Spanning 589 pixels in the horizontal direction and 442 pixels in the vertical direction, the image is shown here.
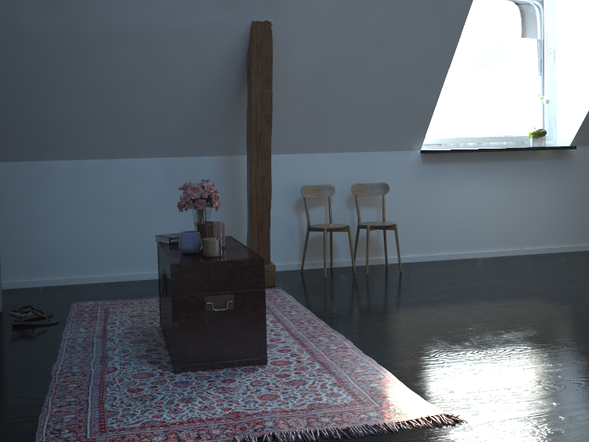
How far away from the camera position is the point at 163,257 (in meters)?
3.52

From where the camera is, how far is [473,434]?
2.40m

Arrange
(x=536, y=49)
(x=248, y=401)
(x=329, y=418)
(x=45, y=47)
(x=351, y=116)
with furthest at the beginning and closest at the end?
(x=536, y=49), (x=351, y=116), (x=45, y=47), (x=248, y=401), (x=329, y=418)

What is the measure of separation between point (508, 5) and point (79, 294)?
9.34 meters

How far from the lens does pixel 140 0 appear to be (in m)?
4.41

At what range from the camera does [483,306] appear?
169 inches

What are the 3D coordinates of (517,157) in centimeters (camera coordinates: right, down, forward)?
(196, -56, 619)

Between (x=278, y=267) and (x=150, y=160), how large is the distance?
134cm

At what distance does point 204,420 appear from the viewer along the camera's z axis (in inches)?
101

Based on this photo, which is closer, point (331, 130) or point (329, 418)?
point (329, 418)

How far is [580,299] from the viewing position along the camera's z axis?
14.6 feet

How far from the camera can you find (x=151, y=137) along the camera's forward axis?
5.23 m

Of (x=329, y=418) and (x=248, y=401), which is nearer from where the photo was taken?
(x=329, y=418)

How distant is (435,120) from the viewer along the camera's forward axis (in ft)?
71.4

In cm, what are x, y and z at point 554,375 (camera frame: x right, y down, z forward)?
(109, 65, 300)

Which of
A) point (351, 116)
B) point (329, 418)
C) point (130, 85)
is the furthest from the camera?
point (351, 116)

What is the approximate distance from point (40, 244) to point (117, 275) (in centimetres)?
62

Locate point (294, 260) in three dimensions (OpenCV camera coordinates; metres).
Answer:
(0.00, 0.32, 5.75)

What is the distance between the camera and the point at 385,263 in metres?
5.84

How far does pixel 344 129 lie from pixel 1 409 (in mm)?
3583

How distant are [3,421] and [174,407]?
0.63 meters

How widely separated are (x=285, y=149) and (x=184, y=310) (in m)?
2.73

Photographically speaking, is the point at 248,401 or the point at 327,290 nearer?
the point at 248,401
